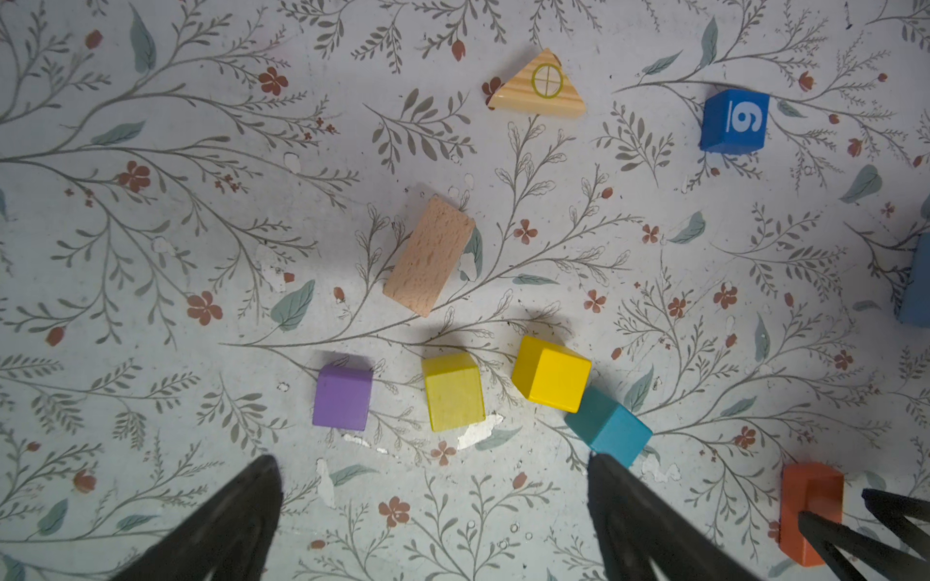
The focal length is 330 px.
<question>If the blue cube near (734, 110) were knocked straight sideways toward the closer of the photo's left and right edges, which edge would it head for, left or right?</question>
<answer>right</answer>
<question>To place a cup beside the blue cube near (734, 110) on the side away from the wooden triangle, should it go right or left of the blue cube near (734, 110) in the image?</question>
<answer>right</answer>
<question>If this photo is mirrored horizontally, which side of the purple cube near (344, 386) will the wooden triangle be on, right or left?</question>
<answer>left</answer>
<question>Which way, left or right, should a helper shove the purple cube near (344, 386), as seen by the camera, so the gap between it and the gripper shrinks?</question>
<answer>right</answer>
